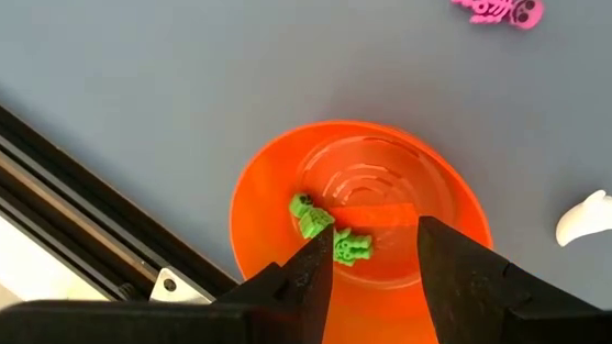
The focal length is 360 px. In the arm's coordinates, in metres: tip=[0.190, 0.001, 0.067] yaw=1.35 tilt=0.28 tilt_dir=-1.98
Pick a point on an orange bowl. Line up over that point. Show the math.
Orange bowl: pixel (373, 175)
Where the gripper would land: (396, 167)
Gap right in the picture ~ -0.011 m
Gap up in the picture ~ -0.006 m
Picture right, in the arm's axes = (cos(yaw), sin(yaw)) = (cos(1.35), sin(1.35)) = (0.219, 0.976)
Picture up, in the arm's axes = (-sin(yaw), cos(yaw)) = (-0.976, 0.219)
Move = gap right * picture right + gap up * picture up = -0.011 * (0.219, 0.976) + (-0.006) * (-0.976, 0.219) = (0.003, -0.012) m
Target = tip + move = (0.190, 0.001) + (0.003, -0.012) = (0.193, -0.011) m
Distance to move = sqrt(0.003**2 + (-0.012)**2) = 0.012 m
Lined up before the move (within 0.02 m)? 0.012 < 0.02, so yes
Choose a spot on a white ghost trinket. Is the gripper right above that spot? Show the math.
White ghost trinket: pixel (596, 217)
Where the gripper would land: (396, 167)
Gap right in the picture ~ 0.089 m
Gap up in the picture ~ -0.014 m
Picture right, in the arm's axes = (cos(yaw), sin(yaw)) = (cos(1.35), sin(1.35)) = (0.219, 0.976)
Picture up, in the arm's axes = (-sin(yaw), cos(yaw)) = (-0.976, 0.219)
Move = gap right * picture right + gap up * picture up = 0.089 * (0.219, 0.976) + (-0.014) * (-0.976, 0.219) = (0.033, 0.084) m
Target = tip + move = (0.190, 0.001) + (0.033, 0.084) = (0.223, 0.085) m
Distance to move = sqrt(0.033**2 + 0.084**2) = 0.090 m
Lined up (within 0.02 m)? 0.090 >= 0.02, so no
